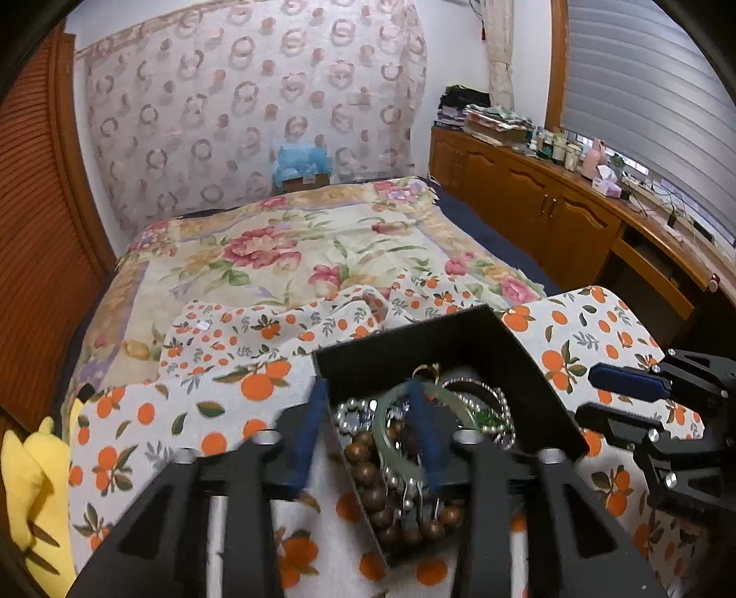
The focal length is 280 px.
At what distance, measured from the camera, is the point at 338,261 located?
81.4 cm

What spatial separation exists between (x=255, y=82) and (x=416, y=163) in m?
1.315

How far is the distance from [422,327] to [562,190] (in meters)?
1.347

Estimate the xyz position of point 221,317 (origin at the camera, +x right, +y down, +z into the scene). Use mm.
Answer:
(-347, 10, 608)

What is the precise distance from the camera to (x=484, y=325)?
193mm

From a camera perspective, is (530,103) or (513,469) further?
(530,103)

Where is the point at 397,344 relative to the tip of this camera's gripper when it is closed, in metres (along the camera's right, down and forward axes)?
(0.019, -0.015, 0.050)

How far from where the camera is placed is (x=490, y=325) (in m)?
0.188

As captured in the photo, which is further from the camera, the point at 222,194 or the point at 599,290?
the point at 222,194

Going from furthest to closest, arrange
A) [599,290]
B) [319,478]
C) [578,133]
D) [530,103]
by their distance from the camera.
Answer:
1. [530,103]
2. [578,133]
3. [599,290]
4. [319,478]

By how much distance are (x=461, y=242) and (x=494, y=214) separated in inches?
32.31

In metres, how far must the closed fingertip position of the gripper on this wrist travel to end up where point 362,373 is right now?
0.054

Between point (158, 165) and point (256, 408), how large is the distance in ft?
6.359

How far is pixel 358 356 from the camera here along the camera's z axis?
17.5 cm

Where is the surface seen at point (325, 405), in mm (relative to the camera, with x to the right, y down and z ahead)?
(-16, 34, 100)

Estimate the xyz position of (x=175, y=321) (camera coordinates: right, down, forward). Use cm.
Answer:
(-49.1, 2.2, 60.4)

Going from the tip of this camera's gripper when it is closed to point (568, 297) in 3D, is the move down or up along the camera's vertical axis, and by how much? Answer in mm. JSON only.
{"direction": "up", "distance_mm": 54}

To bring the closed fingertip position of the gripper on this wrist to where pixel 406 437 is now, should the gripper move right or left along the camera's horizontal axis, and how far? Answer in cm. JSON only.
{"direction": "right", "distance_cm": 2.3}

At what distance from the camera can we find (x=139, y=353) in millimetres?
509

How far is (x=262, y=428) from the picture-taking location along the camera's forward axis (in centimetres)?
18.2

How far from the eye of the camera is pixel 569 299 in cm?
28.2

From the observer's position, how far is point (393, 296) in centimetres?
62.9

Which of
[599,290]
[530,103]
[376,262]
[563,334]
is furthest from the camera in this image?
[530,103]

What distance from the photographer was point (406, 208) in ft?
3.640

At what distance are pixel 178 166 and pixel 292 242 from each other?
126.0 cm

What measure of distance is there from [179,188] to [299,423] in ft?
6.566

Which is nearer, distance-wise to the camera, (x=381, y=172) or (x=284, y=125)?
(x=284, y=125)
